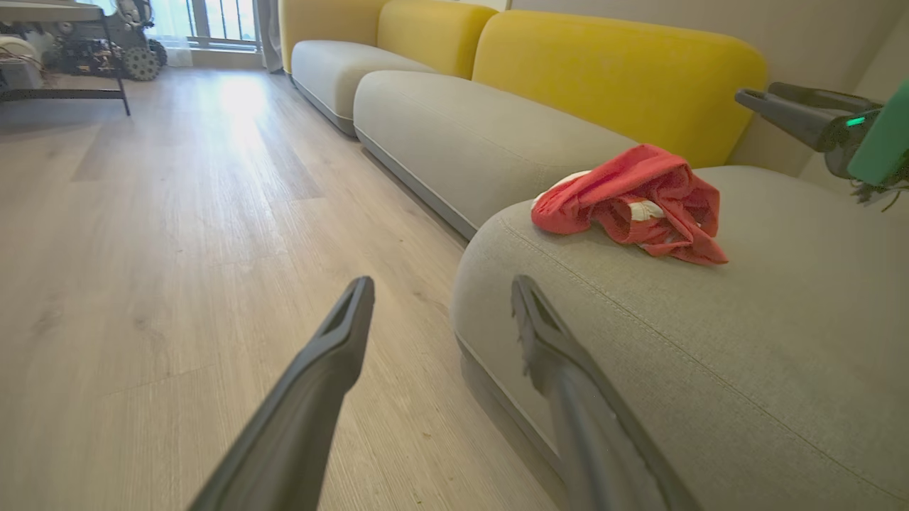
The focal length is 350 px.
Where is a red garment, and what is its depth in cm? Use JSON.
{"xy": [648, 174], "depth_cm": 39.0}
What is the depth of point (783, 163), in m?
1.036
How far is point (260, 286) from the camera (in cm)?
80.2
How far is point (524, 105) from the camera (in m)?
1.180
